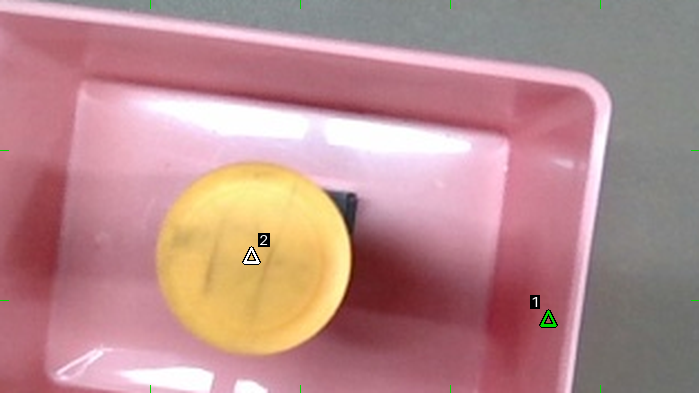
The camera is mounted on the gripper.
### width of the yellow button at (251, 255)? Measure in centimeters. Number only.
3.8

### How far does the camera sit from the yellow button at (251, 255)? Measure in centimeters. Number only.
16.9

